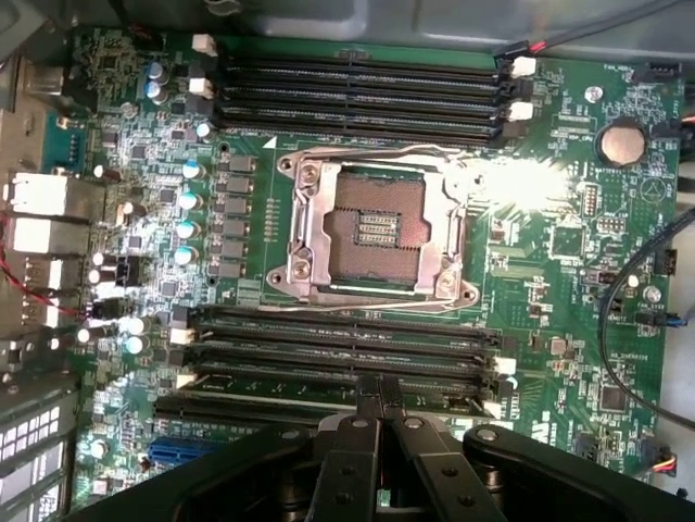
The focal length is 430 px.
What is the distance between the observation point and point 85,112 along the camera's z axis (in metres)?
0.210

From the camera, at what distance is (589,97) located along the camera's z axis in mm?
205

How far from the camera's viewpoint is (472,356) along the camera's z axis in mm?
202

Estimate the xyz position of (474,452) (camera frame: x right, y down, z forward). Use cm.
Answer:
(3.0, 4.4, 10.0)

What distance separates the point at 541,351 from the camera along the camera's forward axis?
205mm

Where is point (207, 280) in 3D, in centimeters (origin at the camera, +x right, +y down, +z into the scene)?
(-6.9, 0.7, 21.1)

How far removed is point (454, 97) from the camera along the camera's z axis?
20.4 cm

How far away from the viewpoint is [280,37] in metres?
0.212

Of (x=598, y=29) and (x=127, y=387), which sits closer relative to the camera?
(x=598, y=29)

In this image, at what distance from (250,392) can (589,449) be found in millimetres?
164

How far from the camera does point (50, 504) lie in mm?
203

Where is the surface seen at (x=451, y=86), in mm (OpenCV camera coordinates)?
(50, -87, 205)

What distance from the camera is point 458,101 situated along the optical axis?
0.670 ft

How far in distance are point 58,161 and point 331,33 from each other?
147mm

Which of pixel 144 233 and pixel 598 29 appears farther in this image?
pixel 144 233

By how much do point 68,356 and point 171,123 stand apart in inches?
5.04

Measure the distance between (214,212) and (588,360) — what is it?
0.196 m

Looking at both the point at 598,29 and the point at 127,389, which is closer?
the point at 598,29

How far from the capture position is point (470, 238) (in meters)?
0.207

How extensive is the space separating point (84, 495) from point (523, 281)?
0.797 ft

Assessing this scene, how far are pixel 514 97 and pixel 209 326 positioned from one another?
0.178 meters
